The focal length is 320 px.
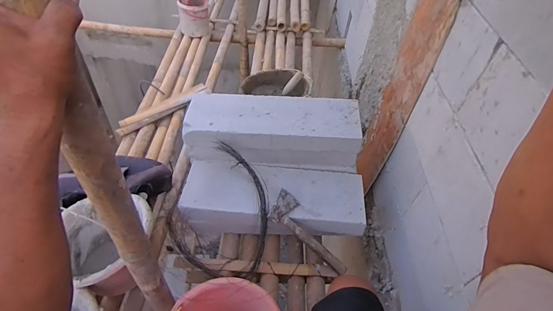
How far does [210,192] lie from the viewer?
107.3 centimetres

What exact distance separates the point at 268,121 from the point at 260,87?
1.448 ft

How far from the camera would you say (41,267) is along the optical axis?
0.310 m

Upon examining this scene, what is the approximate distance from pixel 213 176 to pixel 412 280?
0.726 meters

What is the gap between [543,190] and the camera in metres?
0.284

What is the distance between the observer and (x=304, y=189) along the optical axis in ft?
3.526

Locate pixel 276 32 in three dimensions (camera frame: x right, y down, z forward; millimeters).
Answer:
(-2, -806, 2118)

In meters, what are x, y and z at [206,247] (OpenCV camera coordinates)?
(-0.236, 0.310, 1.087)

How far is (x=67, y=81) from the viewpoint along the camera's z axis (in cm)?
31.4

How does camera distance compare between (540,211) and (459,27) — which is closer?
(540,211)

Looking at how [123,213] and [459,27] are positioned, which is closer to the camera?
[123,213]

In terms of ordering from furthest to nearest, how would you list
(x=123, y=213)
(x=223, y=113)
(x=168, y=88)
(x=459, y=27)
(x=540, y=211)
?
(x=168, y=88) > (x=223, y=113) > (x=459, y=27) > (x=123, y=213) > (x=540, y=211)

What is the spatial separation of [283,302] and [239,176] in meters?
0.427

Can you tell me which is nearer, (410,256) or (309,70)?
(410,256)

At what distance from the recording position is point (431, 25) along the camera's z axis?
3.078 ft

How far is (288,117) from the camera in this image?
1.101 meters

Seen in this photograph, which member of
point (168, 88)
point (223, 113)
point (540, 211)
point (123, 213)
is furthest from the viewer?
point (168, 88)

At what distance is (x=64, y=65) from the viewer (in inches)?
12.06

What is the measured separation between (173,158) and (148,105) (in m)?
0.374

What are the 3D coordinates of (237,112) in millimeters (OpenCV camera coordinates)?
(-136, -148, 1121)

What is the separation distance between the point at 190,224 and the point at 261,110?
45.7cm

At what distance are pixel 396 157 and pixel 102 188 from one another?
0.969 meters

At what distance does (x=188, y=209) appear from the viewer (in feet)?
3.426
